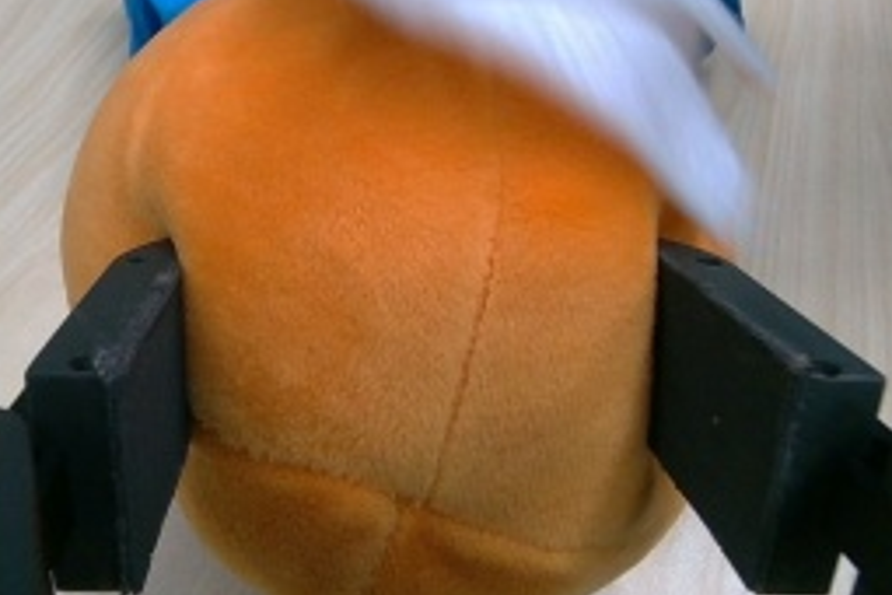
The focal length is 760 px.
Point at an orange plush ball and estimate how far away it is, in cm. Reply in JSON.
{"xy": [414, 229], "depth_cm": 7.9}
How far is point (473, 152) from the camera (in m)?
0.081
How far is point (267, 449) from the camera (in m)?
0.082
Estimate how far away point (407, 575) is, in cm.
8.2
